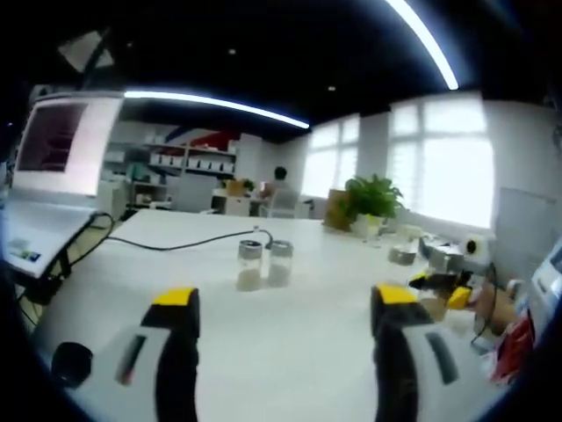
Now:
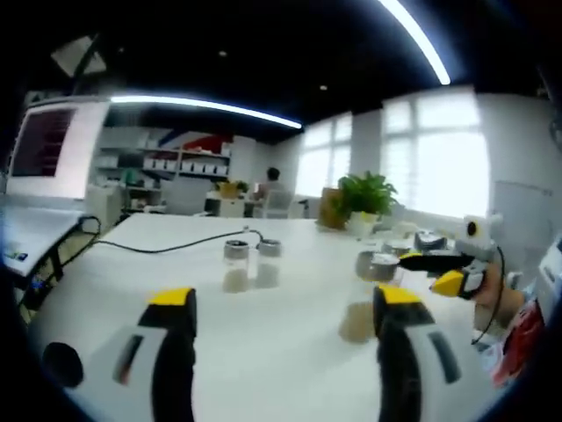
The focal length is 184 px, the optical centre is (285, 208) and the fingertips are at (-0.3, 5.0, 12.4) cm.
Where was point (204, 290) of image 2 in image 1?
[213, 289]
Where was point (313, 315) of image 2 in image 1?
[321, 316]
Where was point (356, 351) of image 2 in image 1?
[360, 353]
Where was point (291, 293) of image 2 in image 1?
[301, 294]
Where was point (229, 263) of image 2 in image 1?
[243, 263]
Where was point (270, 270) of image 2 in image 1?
[282, 270]
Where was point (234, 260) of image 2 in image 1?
[249, 260]
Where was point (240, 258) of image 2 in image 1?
[254, 258]
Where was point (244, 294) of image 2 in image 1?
[256, 294]
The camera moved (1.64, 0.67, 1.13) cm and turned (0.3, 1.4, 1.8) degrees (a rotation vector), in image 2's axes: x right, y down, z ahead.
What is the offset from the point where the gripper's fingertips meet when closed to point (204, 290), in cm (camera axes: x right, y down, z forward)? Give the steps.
Match in image 1: (213, 289)
Lens distortion: too large to triangulate
Depth: about 28.4 cm
Right of the camera: about -14.8 cm
Down from the camera: about 14.8 cm
Offset = (right, down, depth) - fingertips = (-14.8, 14.8, 28.4) - (-0.3, 5.0, 12.4) = (-14.5, 9.8, 16.0) cm
Is that point where the fingertips would close? no
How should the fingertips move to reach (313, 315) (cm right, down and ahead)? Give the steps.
Match in image 1: (321, 316)
Lens distortion: too large to triangulate
Depth: about 25.8 cm
Right of the camera: about 4.4 cm
Down from the camera: about 17.2 cm
Offset = (right, down, depth) - fingertips = (4.4, 17.2, 25.8) - (-0.3, 5.0, 12.4) = (4.7, 12.2, 13.4) cm
Is that point where the fingertips would close? no
